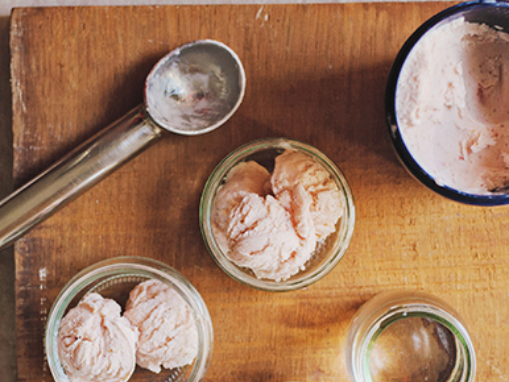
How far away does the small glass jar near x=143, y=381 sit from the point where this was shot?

about 37.3 cm

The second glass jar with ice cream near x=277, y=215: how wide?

about 7.2 cm

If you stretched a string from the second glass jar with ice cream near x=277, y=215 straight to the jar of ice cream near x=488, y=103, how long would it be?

about 11.3 cm

